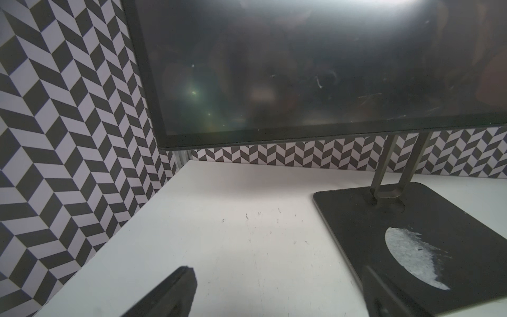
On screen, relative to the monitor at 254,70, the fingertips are lower.
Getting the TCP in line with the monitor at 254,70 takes 0.7 centimetres to the left and 8.9 centimetres up.
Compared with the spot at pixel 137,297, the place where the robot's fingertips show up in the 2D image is higher.
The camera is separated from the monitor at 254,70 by 11.0 centimetres.
